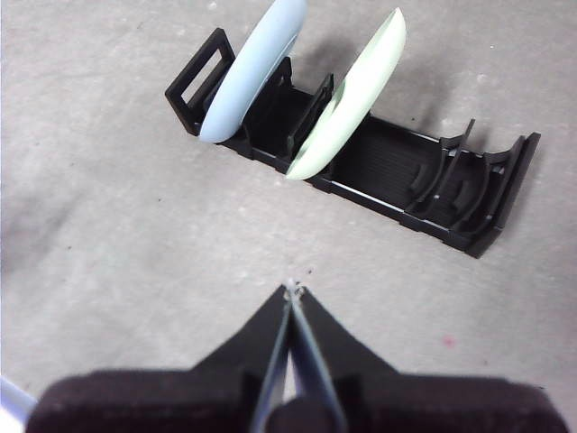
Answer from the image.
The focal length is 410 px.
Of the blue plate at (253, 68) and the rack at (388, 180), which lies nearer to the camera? The blue plate
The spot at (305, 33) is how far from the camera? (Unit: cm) About 60.3 cm
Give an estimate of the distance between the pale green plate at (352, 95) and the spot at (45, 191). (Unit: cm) About 43.7 cm
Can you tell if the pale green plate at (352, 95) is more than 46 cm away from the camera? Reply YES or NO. NO
